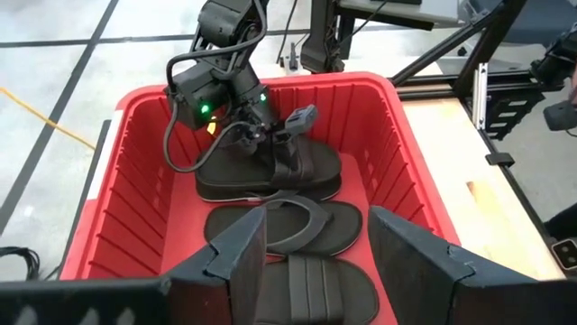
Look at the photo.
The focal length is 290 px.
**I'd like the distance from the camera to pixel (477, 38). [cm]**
61.9 centimeters

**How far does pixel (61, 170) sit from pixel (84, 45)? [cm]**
126.0 centimeters

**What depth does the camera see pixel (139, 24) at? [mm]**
2508 millimeters

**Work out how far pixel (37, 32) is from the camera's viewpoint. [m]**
2.438 meters

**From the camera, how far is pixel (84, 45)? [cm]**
233.5 centimeters

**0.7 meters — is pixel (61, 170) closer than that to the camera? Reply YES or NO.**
NO

